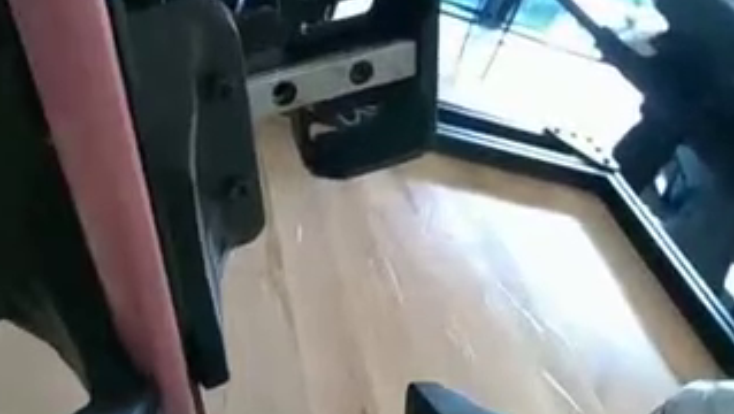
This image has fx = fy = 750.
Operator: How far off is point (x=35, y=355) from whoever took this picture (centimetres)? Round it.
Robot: Roughly 35 cm
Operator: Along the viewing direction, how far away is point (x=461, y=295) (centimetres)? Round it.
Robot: Roughly 56 cm
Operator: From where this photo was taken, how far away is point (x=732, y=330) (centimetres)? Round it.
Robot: Roughly 65 cm
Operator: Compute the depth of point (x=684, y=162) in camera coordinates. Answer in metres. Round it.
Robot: Roughly 1.38 m
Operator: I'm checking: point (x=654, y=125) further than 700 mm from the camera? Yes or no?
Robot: Yes
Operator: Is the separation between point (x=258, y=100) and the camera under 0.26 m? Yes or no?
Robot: Yes
